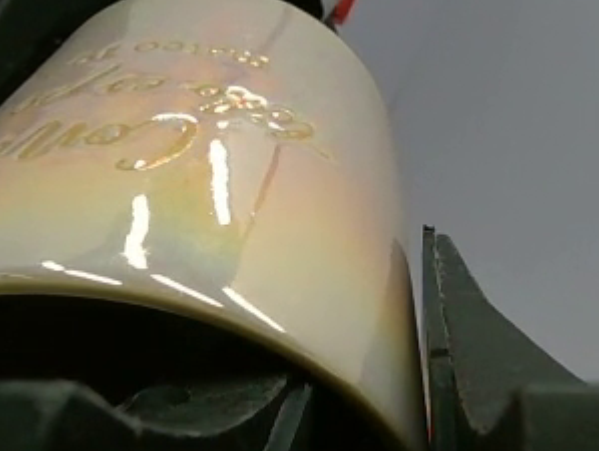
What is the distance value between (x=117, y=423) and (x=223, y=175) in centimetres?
7.0

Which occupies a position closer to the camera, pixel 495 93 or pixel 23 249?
pixel 23 249

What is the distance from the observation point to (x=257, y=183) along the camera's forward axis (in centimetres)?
11.1

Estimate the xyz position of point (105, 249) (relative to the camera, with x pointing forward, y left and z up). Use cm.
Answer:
(9.5, 2.2, -0.3)

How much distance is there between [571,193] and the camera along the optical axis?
724mm

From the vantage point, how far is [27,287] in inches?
3.54

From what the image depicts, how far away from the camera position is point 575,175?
72.0cm

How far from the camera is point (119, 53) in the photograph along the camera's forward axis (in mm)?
141

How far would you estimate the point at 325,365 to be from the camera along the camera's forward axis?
0.09 metres

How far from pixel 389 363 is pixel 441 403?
29 millimetres

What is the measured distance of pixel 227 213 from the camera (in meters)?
0.10

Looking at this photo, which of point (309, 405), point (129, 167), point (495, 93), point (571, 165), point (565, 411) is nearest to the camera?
point (565, 411)

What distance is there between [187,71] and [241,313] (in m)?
0.06

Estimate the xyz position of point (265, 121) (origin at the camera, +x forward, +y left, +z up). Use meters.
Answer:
(0.125, 0.005, 0.016)

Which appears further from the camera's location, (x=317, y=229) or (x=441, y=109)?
(x=441, y=109)

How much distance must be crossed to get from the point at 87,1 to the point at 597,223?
578mm

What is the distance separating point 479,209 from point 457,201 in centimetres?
3.8

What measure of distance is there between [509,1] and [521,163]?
18.0 centimetres

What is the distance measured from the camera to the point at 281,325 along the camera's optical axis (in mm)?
91

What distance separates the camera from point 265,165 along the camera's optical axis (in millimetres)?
115

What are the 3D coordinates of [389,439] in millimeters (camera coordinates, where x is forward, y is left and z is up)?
(95, -11, -25)

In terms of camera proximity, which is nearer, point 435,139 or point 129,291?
point 129,291

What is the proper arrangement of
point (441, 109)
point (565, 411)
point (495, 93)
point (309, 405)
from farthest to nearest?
point (441, 109)
point (495, 93)
point (309, 405)
point (565, 411)
